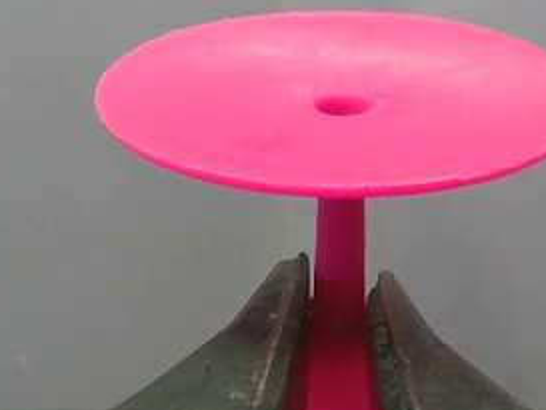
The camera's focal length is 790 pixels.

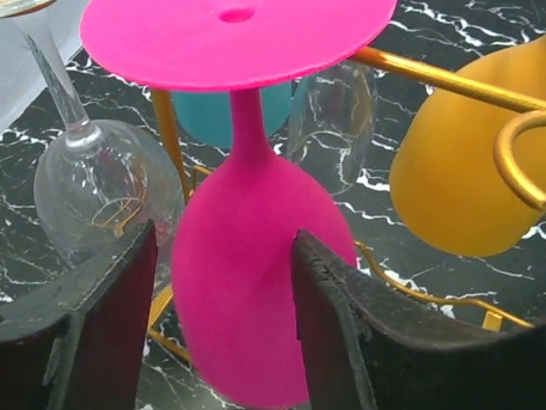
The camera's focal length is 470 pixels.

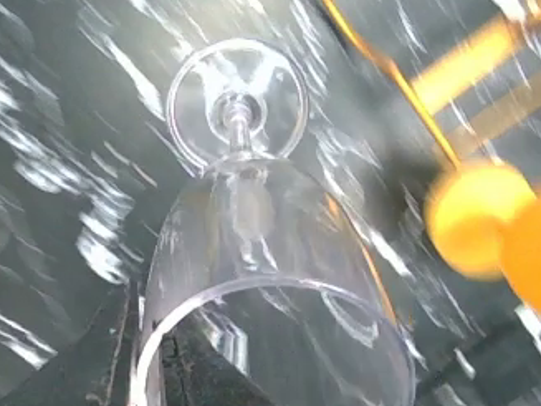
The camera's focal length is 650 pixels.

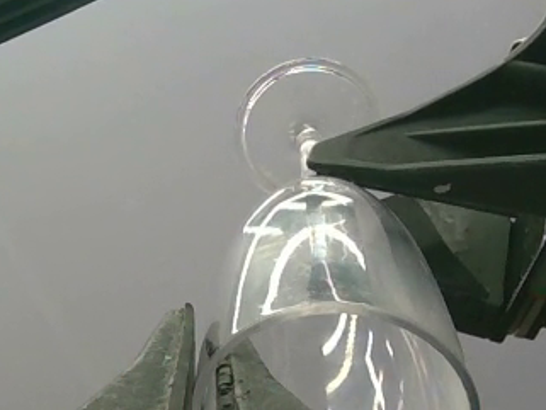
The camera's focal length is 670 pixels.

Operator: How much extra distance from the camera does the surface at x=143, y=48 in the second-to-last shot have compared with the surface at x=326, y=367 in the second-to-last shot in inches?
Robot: Around 11.0 in.
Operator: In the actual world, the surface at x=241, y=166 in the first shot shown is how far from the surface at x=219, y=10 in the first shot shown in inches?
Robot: Around 30.8 in.
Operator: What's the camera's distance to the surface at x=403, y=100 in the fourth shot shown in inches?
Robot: Around 35.3 in.
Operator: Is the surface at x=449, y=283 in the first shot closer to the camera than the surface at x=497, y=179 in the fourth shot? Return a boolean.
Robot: False
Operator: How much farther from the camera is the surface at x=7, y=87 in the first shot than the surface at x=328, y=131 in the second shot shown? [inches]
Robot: 14.7 in.
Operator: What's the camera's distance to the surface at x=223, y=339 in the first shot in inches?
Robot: Around 4.2 in.
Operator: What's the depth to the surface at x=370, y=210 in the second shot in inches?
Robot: Around 18.8 in.
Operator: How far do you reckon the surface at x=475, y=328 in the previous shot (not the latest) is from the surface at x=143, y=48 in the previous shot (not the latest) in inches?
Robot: Around 12.1 in.
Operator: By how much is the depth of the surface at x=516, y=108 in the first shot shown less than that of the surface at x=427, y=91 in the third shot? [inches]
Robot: 13.7 in.
